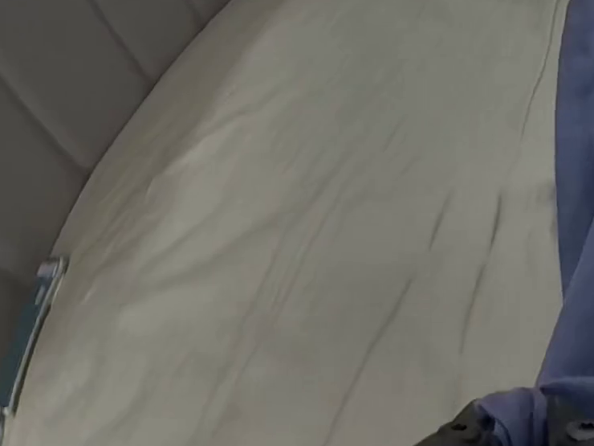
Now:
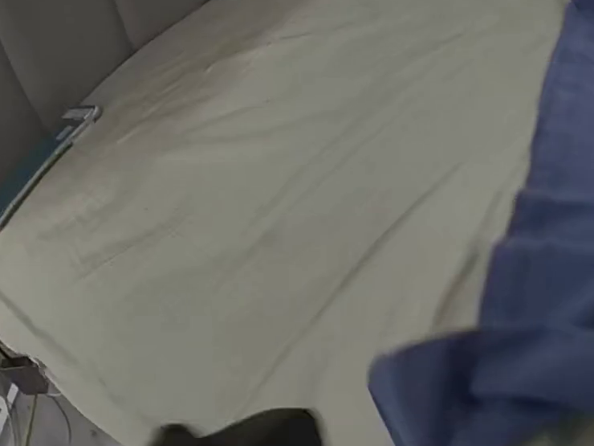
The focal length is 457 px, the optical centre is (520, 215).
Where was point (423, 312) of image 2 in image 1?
out of view
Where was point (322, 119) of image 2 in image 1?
[261, 232]
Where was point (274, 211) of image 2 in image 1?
[232, 374]
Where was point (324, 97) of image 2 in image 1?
[261, 199]
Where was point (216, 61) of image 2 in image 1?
[157, 173]
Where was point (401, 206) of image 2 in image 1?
[361, 347]
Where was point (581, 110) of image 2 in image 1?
[560, 138]
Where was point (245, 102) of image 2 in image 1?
[186, 224]
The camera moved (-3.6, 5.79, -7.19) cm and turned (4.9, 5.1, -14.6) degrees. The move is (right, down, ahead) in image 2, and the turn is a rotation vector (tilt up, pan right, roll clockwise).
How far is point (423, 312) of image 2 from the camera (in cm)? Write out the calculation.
Match in image 1: out of view, so can't triangulate
Depth ~ 20.7 cm
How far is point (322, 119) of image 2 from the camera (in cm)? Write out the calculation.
Match in image 1: (261, 232)
Lens distortion: too large to triangulate
Depth ~ 31.0 cm
